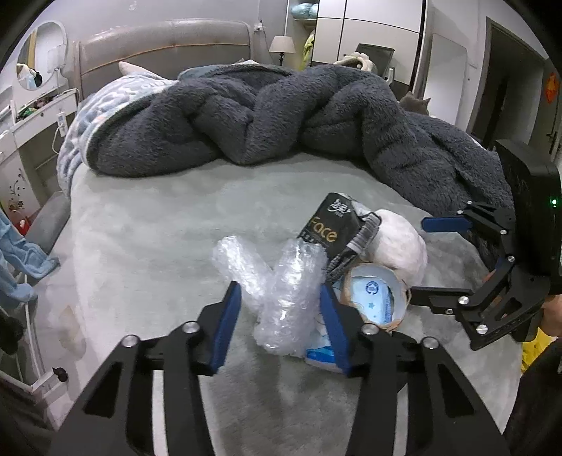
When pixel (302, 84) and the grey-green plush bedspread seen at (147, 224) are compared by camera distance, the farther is pixel (302, 84).
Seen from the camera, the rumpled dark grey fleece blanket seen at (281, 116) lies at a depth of 27.2 centimeters.
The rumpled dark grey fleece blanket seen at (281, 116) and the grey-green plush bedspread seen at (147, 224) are 22.3 centimeters apart.
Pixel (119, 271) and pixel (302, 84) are 32.7 centimeters apart.
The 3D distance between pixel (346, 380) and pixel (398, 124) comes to 31.5 centimeters.
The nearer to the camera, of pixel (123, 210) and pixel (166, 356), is pixel (166, 356).
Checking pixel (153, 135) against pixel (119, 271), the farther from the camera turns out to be pixel (153, 135).
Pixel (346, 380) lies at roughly 11.3 centimeters from the camera.
